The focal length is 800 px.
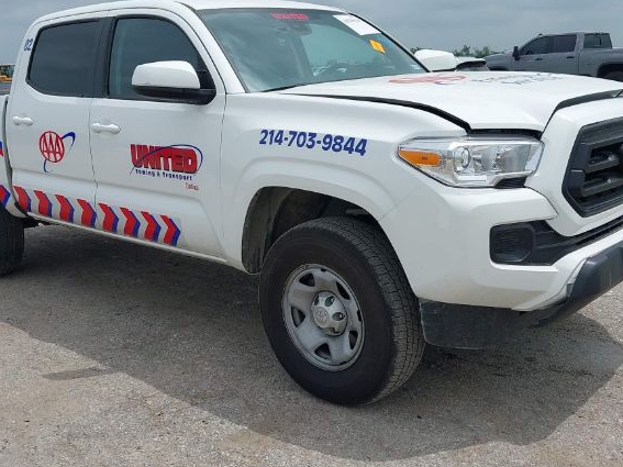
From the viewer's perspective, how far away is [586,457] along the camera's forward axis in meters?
3.16

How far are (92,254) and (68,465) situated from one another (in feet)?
11.5

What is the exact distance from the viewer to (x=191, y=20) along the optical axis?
4.21m

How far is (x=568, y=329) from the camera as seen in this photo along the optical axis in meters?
4.49

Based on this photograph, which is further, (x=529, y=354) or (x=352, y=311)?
(x=529, y=354)

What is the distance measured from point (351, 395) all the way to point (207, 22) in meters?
2.09

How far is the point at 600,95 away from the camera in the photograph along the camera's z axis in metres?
3.63

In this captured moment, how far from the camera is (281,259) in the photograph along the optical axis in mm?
3613

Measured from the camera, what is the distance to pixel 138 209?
174 inches

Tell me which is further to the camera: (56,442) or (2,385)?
(2,385)

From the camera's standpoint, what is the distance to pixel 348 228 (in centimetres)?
340

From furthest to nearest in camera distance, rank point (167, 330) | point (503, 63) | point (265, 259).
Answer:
1. point (503, 63)
2. point (167, 330)
3. point (265, 259)

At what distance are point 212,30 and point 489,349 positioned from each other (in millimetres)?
2233

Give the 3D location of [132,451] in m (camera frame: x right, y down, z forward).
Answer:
(-0.74, 0.89, 3.31)

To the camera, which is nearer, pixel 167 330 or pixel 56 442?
pixel 56 442

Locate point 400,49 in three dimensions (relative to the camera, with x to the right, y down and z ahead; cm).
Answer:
(57, -117, 509)

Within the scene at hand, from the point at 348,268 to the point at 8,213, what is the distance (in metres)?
3.39

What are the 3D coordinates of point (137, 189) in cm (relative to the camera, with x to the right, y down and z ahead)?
(-97, -25, 444)

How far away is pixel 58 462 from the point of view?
3.24 meters

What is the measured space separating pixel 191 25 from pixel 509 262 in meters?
2.15

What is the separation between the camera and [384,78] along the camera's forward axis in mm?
4275

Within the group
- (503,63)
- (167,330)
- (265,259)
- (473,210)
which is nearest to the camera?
(473,210)

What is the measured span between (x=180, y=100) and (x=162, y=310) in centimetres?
165
